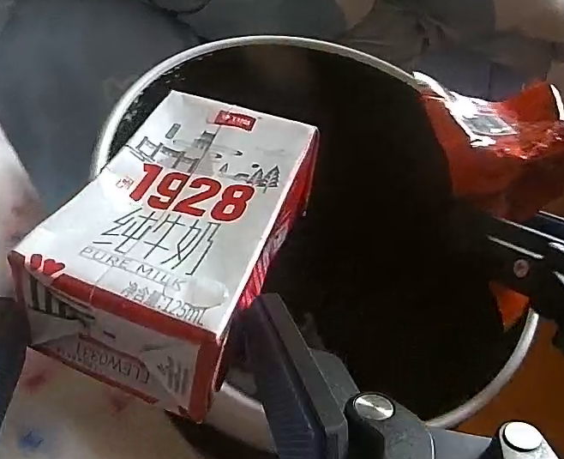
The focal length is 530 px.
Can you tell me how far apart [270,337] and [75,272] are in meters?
0.039

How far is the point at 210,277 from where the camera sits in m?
0.101

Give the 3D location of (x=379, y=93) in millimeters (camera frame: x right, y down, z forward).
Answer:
(56, -72, 282)

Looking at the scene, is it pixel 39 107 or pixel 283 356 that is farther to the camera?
pixel 39 107

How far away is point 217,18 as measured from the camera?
0.378 metres

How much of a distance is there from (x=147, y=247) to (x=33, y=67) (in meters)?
0.283

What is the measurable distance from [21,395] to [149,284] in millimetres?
87

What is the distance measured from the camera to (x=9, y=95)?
30.1 centimetres

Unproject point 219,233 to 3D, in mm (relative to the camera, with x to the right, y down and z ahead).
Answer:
(-13, 1, 111)

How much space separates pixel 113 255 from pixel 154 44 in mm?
320

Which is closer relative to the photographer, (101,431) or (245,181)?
(245,181)

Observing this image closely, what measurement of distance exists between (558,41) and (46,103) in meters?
0.519

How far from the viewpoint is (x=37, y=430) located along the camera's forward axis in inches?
5.65

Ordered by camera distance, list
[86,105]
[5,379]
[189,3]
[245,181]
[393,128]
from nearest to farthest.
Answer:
[5,379]
[245,181]
[393,128]
[86,105]
[189,3]

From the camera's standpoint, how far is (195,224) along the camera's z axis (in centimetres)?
11.2

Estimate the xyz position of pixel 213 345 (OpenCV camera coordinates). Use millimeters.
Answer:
(-12, 20, 92)

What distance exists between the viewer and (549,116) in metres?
0.181

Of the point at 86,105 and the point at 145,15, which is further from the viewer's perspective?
the point at 145,15

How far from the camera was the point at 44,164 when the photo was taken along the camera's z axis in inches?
11.17

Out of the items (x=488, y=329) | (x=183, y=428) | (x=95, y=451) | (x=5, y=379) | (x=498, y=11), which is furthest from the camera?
(x=498, y=11)

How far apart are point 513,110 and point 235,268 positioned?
0.479 ft

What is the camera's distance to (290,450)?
0.287 ft

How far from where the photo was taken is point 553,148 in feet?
0.554
